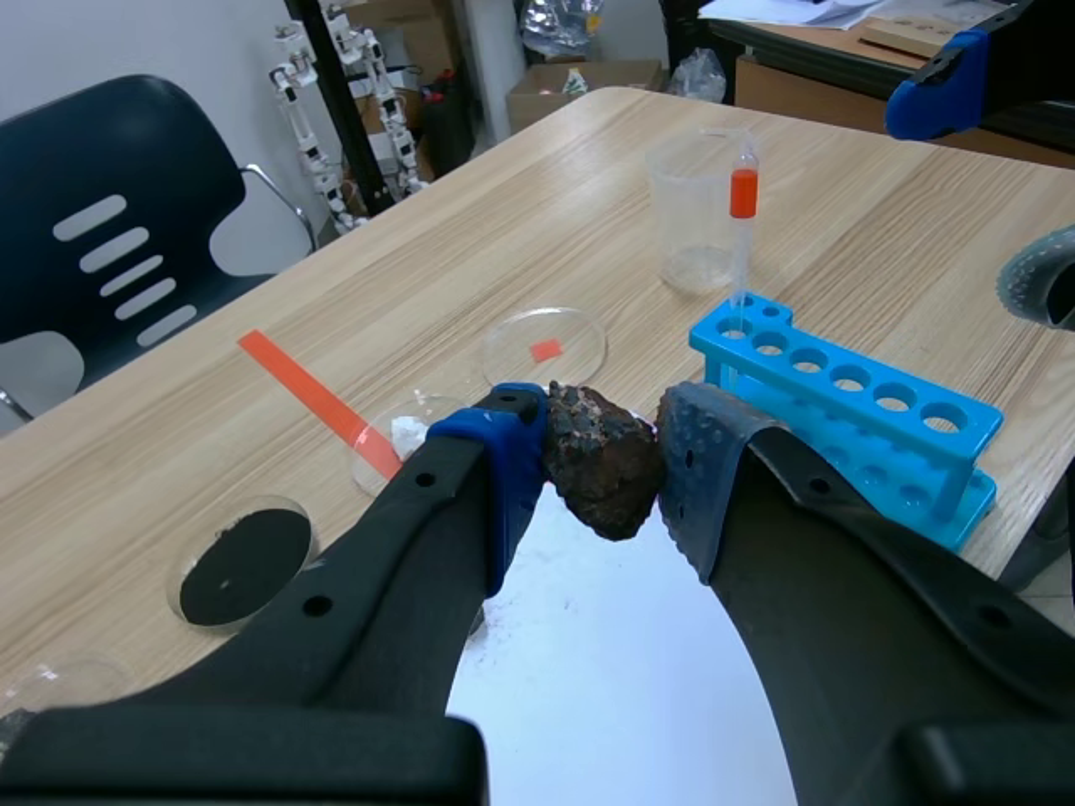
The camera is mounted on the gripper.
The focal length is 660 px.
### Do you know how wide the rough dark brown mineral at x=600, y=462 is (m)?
0.03 metres

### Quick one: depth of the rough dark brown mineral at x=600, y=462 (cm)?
14 centimetres

